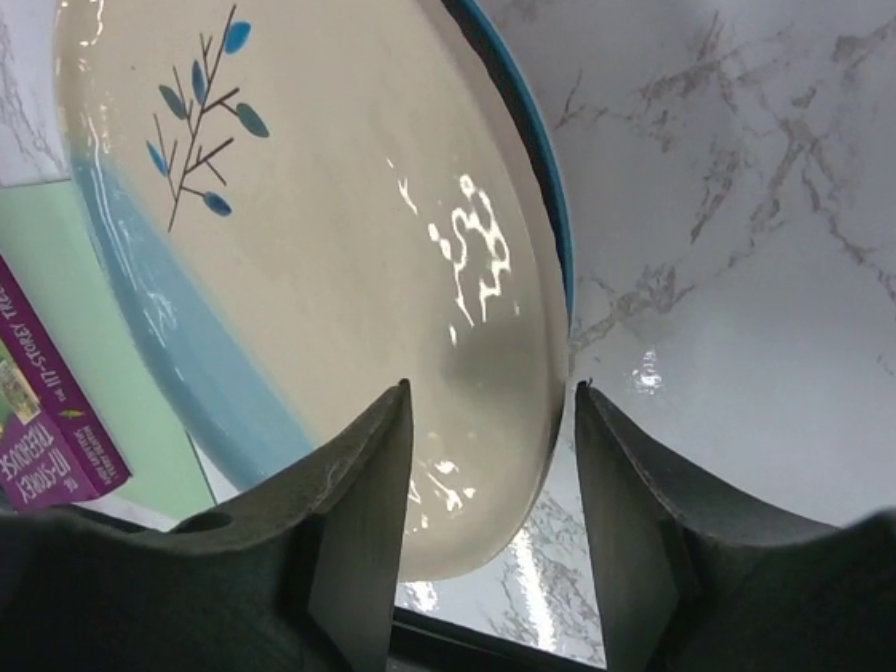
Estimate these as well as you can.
- approach-axis distance from the gripper tips to the purple book at <55, 455>: 109 mm
